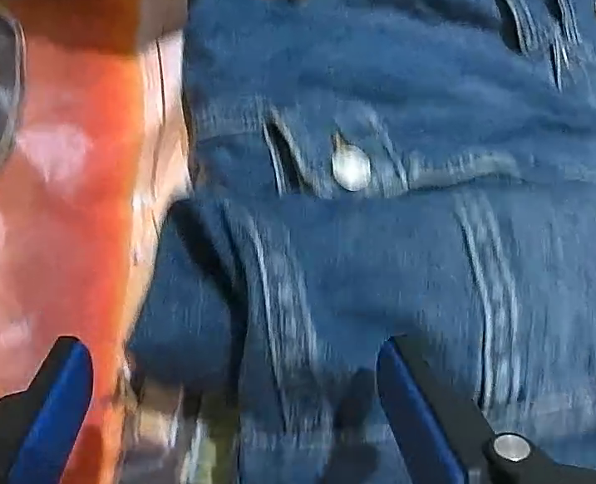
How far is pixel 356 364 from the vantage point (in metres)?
0.142

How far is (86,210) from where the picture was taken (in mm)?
212

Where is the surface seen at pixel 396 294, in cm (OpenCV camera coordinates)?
(2.9, 1.5, 14.7)

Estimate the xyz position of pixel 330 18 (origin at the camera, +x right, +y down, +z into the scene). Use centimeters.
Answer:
(2.1, -13.0, 28.0)

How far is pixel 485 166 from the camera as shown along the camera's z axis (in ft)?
0.801

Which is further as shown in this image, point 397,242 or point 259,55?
point 259,55

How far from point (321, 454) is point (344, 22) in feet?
0.768

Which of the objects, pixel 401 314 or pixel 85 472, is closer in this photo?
pixel 401 314

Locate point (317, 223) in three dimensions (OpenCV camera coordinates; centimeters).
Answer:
(0.6, -0.6, 15.6)

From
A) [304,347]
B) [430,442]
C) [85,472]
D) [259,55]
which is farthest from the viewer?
[259,55]

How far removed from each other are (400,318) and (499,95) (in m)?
0.196

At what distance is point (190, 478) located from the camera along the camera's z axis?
188mm

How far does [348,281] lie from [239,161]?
9.2cm

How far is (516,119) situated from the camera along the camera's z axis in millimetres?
274

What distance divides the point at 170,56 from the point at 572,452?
0.266m

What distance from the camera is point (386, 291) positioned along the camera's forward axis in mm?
148

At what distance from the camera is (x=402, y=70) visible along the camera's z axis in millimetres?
267

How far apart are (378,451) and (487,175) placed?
15.0cm

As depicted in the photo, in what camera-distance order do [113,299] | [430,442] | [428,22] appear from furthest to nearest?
[428,22]
[113,299]
[430,442]

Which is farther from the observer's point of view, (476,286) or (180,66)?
(180,66)

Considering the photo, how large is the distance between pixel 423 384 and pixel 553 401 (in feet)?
0.268

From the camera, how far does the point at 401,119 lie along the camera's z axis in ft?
0.809

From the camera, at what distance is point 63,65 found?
23.0 cm
